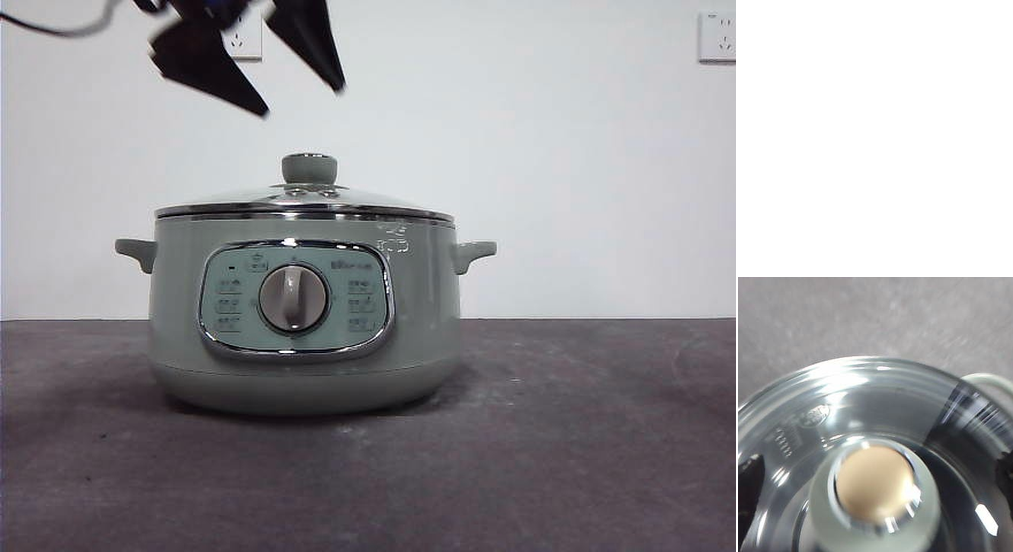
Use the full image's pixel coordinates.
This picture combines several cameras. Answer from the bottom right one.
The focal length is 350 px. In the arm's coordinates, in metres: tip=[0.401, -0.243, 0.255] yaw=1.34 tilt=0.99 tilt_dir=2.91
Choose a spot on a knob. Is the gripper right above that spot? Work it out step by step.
Knob: at (876, 505)
Spot straight below the gripper: (881, 504)
Error right in the image ≈ -0.002 m
Error up in the image ≈ 0.000 m
Image right, in the arm's axes = (cos(yaw), sin(yaw)) = (cos(1.34), sin(1.34)) = (0.229, 0.973)
Image up, in the arm's axes = (-sin(yaw), cos(yaw)) = (-0.973, 0.229)
Move = error right × image right + error up × image up = -0.002 × (0.229, 0.973) + 0.000 × (-0.973, 0.229) = (0.000, -0.002) m
Goal = tip + move = (0.401, -0.243) + (0.000, -0.002) = (0.401, -0.245) m
Distance to move = √(0.000² + (-0.002)²) = 0.002 m
Lined up (within 0.02 m)? 0.002 < 0.02, so yes
